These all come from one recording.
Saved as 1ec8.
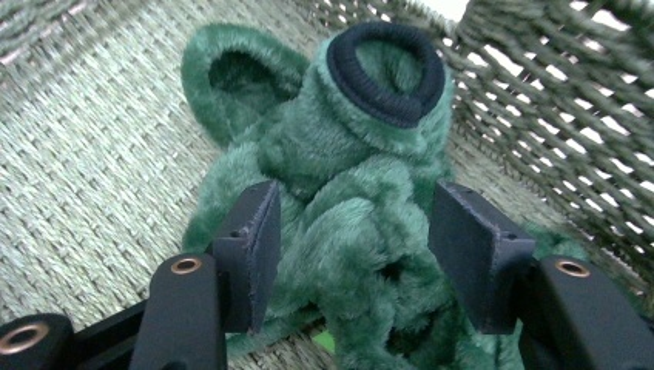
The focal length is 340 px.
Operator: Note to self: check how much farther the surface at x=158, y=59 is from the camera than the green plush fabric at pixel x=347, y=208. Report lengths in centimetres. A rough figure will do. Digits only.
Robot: 9
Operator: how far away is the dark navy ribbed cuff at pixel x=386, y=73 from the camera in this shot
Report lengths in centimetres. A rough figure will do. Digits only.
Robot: 14
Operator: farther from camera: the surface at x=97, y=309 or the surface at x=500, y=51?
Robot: surface at x=97, y=309
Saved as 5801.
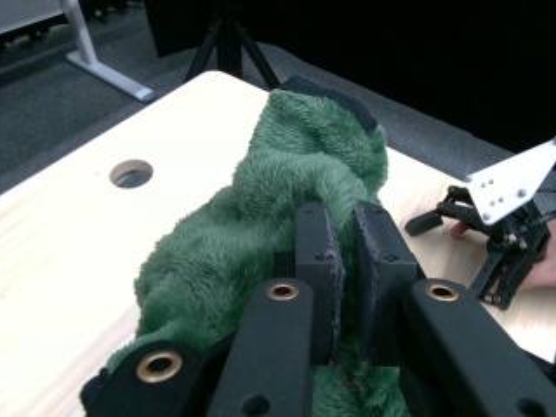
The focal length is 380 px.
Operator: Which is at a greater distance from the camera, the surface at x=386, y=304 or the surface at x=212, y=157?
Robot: surface at x=212, y=157
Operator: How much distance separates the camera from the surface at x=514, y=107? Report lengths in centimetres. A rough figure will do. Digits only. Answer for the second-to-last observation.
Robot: 15
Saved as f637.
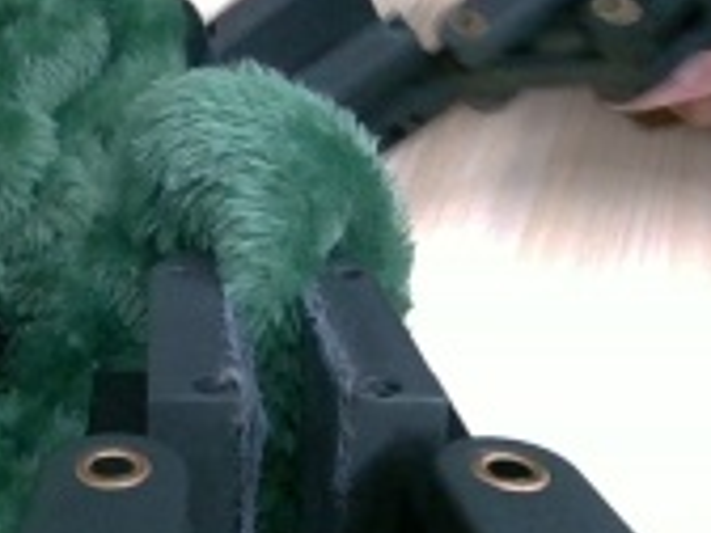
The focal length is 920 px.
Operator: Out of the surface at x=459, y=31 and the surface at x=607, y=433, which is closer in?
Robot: surface at x=459, y=31
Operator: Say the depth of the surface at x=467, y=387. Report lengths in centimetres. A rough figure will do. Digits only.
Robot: 19
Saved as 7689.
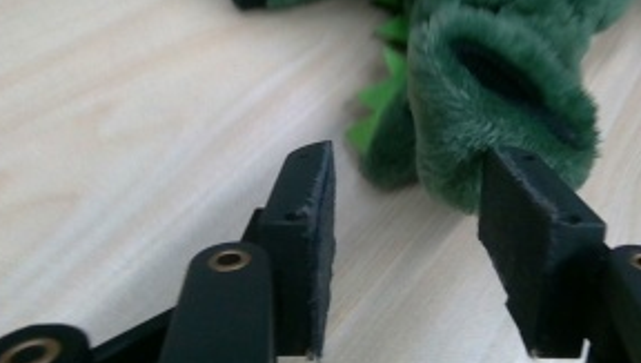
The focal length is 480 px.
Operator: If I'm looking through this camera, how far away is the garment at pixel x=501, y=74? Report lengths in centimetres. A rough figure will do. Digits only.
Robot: 14
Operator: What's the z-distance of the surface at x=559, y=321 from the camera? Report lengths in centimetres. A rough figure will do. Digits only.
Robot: 8
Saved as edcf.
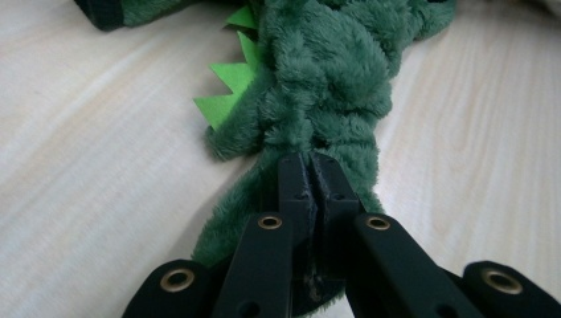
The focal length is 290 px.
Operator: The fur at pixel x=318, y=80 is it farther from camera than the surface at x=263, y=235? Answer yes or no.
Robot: Yes
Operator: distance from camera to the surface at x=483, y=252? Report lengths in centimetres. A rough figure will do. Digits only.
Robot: 13
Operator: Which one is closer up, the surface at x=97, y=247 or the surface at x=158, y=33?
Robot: surface at x=97, y=247
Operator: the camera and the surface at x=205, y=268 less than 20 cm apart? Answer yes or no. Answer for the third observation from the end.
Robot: Yes
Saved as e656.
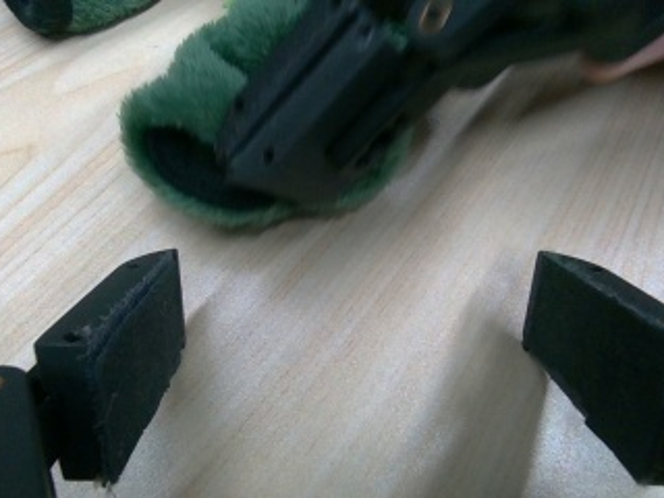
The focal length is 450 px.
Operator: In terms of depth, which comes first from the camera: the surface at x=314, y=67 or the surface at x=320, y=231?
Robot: surface at x=314, y=67
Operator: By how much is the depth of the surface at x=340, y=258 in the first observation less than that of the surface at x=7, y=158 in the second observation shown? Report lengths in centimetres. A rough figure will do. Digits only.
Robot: 127
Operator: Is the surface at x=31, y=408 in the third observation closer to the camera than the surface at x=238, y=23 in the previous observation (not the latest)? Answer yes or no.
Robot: Yes
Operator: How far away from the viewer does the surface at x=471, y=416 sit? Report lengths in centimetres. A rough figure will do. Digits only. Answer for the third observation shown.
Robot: 18
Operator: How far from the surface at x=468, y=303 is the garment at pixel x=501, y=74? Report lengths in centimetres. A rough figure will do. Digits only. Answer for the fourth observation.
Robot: 8
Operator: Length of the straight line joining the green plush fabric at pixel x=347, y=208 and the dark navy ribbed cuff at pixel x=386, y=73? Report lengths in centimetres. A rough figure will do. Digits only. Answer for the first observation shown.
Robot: 6
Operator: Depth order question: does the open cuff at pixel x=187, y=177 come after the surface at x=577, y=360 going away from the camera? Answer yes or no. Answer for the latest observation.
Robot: Yes
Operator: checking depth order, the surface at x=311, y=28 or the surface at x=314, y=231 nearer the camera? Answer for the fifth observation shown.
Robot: surface at x=314, y=231
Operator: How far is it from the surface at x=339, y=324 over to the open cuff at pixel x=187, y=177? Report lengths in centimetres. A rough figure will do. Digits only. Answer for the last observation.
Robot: 5
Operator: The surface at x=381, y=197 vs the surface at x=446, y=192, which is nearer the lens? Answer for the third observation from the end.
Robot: surface at x=446, y=192
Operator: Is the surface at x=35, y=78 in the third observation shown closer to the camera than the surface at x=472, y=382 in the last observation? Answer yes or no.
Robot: No
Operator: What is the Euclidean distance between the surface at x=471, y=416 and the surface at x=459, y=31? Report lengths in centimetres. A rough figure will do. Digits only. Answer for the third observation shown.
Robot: 7
